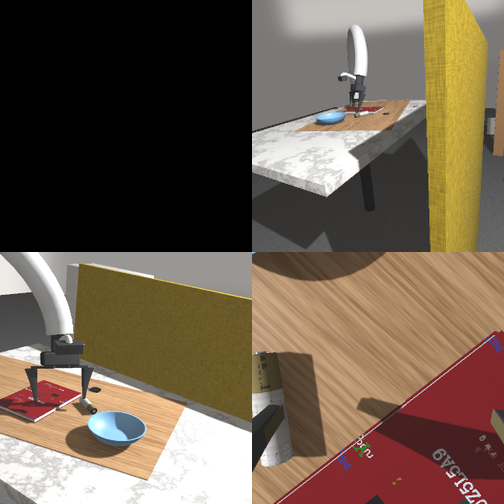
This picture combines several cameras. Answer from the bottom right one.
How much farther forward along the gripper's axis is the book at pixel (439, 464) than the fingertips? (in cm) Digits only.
0.9

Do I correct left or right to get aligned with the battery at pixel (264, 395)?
left

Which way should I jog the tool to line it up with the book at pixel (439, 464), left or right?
right

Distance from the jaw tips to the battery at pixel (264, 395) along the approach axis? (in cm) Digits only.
1.3

